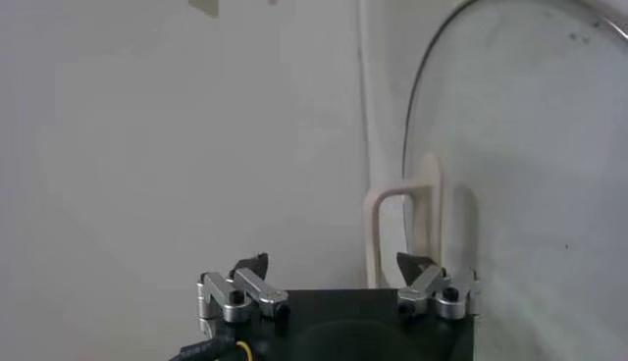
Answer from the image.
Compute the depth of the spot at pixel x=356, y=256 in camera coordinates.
25.3 inches
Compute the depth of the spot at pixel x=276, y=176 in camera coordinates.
23.8 inches
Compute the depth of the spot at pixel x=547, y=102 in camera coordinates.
5.5 inches
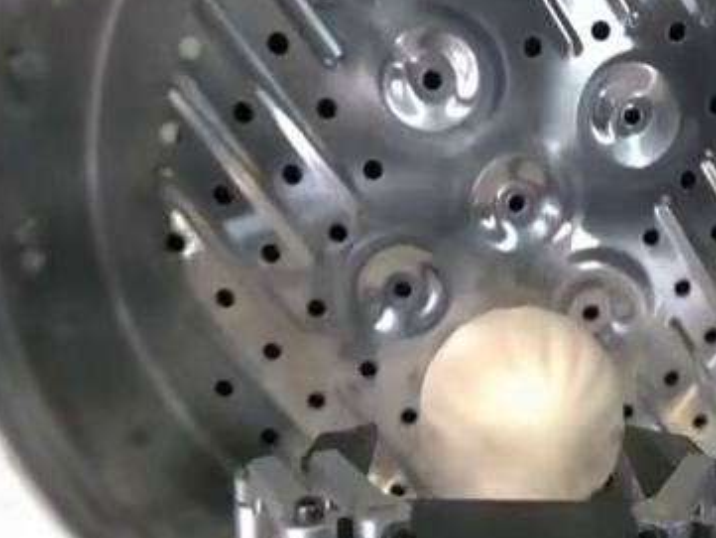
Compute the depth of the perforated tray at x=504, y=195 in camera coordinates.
9.2 inches
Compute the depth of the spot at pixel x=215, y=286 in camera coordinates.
9.5 inches
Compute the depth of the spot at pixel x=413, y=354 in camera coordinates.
9.7 inches
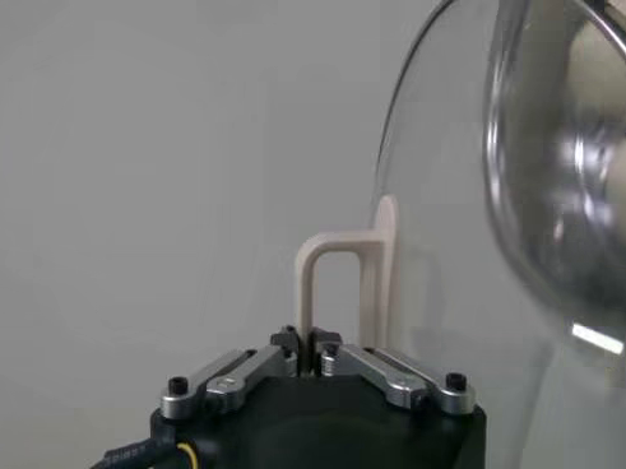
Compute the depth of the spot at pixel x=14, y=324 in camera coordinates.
21.5 inches
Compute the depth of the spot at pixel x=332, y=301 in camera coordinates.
21.7 inches
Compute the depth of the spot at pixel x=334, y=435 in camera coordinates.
5.4 inches
